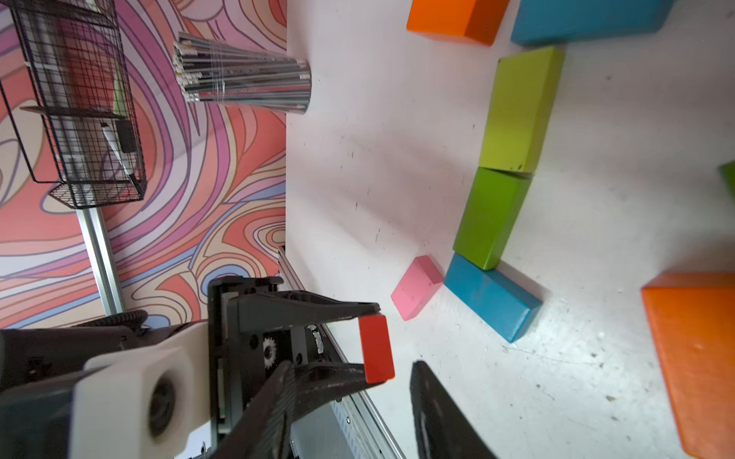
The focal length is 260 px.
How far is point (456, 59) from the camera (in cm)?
19.5
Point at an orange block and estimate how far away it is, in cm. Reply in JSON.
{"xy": [463, 21], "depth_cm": 15.6}
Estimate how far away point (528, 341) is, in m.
0.169
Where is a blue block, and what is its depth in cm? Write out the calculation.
Position in the image: (503, 305)
Endpoints: (476, 312), (502, 274)
Span in pixels = √((502 - 476)² + (312 - 274)²) = 46 px
Real span ≈ 3.2 cm
Distance = focal length × real span / span in pixels = 260 × 3.2 / 46 = 18.1 cm
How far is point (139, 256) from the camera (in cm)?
58.1
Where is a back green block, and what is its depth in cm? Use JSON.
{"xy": [529, 72], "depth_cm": 14.1}
